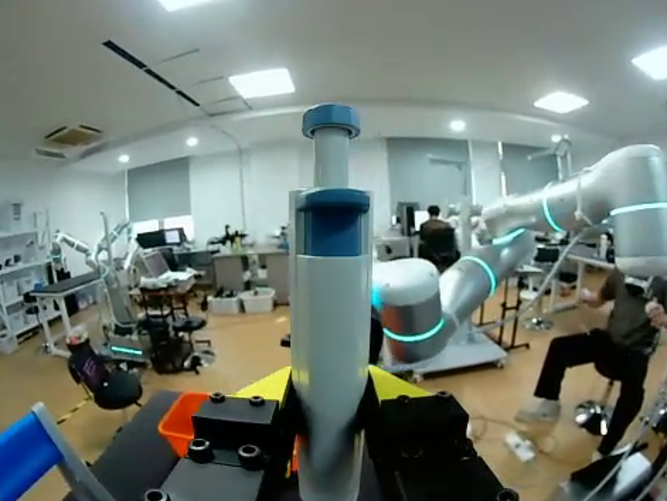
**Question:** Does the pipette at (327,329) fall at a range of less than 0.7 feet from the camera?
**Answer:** yes

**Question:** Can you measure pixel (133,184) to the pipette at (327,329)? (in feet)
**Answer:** 22.0

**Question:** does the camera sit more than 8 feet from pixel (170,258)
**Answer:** yes

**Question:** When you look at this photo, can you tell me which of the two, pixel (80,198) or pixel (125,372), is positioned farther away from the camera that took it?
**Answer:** pixel (80,198)

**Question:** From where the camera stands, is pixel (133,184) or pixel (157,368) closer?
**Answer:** pixel (157,368)

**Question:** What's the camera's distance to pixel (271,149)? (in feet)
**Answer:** 16.7

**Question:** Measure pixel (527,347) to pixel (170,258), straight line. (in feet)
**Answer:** 17.0

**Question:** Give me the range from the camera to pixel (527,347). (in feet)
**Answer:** 7.2

